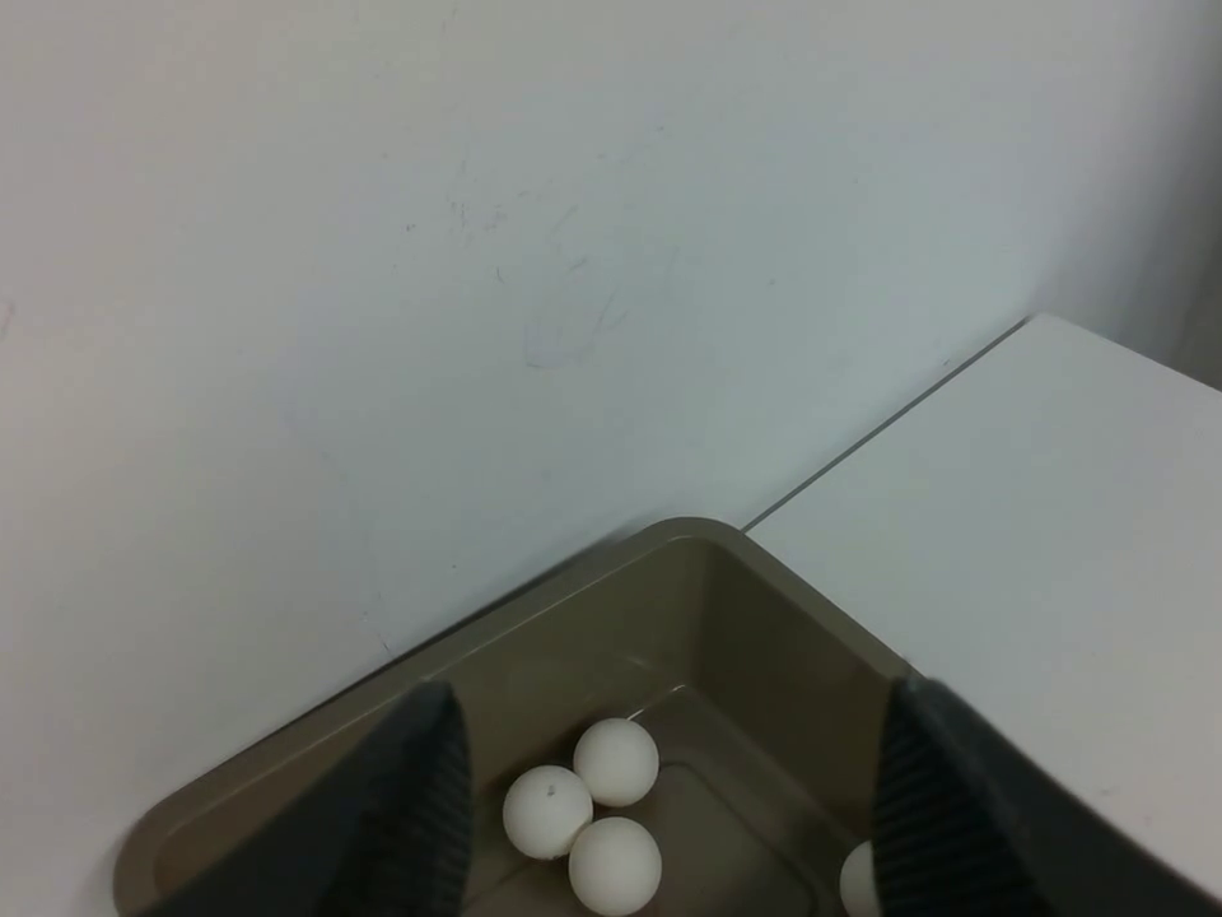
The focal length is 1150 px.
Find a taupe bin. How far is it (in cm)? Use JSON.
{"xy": [680, 634], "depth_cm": 59.2}
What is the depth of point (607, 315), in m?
0.494
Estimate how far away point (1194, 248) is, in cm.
112.0
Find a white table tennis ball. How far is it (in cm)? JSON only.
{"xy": [619, 759], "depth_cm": 53.3}
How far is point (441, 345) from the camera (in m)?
0.431
